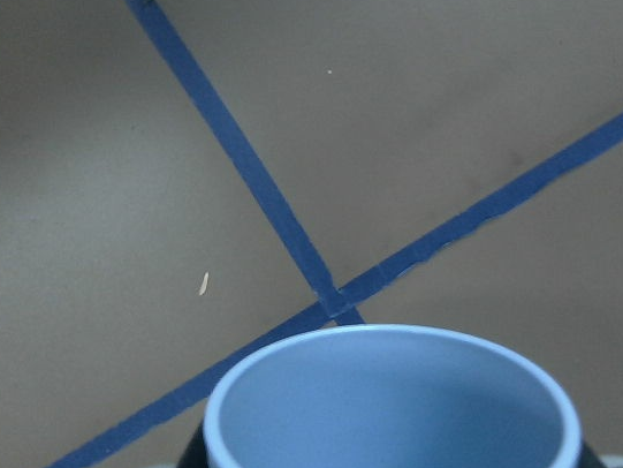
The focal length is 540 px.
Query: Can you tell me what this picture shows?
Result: A rounded light blue object sits at the bottom of the view, in front of a grey-brown surface marked with crossing dark blue lines.
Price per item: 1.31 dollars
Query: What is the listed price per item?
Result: 1.31 dollars
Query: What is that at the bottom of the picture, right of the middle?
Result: A smooth, rounded light blue object, possibly a cup
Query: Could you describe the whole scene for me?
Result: The view is mostly a plain grey-brown surface crossed by dark blue lines that look like tape. A smooth light blue rounded object fills much of the bottom edge. A couple of small pale specks are scattered on the surface.
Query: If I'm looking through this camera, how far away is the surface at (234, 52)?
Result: About 20.9 centimetres.
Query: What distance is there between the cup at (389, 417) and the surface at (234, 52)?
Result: Around 14.6 centimetres.
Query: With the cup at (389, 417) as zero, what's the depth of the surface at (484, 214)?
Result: 6.6 centimetres.
